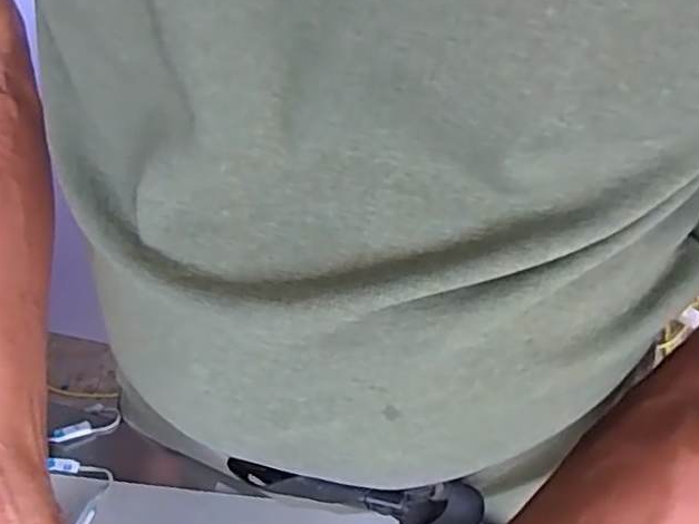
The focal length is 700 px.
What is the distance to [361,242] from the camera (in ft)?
0.861

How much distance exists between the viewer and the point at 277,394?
283 mm

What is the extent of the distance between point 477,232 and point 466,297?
0.023m

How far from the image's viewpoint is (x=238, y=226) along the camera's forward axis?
0.268 meters

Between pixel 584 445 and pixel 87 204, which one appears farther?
pixel 584 445

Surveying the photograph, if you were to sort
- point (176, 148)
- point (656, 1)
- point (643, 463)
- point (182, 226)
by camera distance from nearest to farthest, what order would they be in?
point (656, 1), point (176, 148), point (182, 226), point (643, 463)

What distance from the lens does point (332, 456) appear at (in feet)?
0.949

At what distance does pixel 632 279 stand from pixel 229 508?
296mm

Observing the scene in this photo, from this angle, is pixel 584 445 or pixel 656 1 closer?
pixel 656 1

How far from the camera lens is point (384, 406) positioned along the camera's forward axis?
0.907 ft

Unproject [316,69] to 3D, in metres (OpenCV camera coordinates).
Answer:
(-0.011, -0.055, 0.223)

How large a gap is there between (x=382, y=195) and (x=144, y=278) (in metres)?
0.096

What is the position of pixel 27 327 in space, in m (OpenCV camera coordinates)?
(-0.173, 0.035, 0.360)

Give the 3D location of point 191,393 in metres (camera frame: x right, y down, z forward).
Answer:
(-0.070, 0.058, 0.298)

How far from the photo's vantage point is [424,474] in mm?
296

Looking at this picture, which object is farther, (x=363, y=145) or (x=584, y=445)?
(x=584, y=445)

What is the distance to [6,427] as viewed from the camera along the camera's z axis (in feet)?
1.106

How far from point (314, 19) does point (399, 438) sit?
15.9 centimetres

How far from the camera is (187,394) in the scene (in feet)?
0.982

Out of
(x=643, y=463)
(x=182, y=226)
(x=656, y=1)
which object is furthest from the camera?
(x=643, y=463)

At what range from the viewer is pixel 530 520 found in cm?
32.9

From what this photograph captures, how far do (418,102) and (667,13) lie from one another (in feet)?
0.210

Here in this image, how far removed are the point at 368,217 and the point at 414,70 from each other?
0.063 metres
